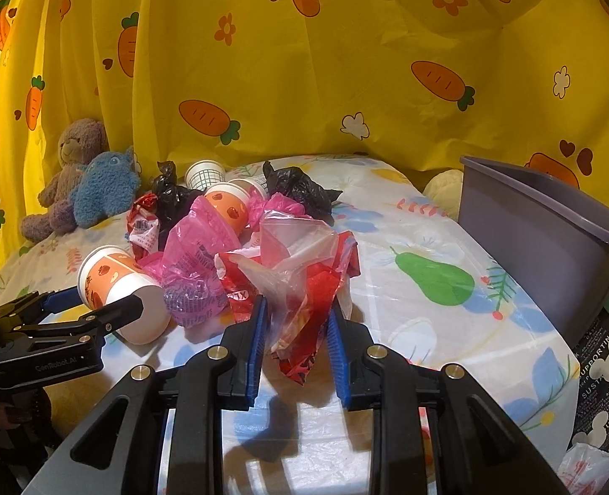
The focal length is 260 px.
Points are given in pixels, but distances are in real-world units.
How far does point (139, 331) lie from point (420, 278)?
0.24 metres

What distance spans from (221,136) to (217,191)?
14.27 inches

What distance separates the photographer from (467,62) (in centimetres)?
38.7

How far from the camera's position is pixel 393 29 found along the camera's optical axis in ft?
1.30

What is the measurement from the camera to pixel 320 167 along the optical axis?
0.48 m

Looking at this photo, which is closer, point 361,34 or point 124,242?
point 124,242

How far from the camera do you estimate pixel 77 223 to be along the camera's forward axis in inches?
16.63

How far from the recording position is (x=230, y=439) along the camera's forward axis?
0.374 feet

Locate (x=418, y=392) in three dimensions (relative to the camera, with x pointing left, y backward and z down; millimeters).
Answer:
(-35, -64, 44)

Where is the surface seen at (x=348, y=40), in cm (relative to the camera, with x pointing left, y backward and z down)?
(-9.4, -40.0, -42.0)

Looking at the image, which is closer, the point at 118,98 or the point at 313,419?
the point at 313,419

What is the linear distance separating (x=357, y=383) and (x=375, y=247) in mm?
211

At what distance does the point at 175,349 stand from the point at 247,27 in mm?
559

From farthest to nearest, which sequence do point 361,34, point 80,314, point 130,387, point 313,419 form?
point 361,34, point 80,314, point 313,419, point 130,387

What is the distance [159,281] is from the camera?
7.56 inches

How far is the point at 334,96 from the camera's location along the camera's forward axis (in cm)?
43.1

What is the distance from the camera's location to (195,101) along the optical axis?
506mm

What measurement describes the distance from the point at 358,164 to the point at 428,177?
20.2 cm

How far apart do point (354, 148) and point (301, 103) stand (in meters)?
0.15

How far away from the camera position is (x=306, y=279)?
4.42 inches

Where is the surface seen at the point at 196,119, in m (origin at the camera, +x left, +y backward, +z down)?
(0.256, -0.530, -0.307)

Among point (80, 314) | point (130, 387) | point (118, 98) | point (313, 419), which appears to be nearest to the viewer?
point (130, 387)

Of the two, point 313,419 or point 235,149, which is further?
point 235,149
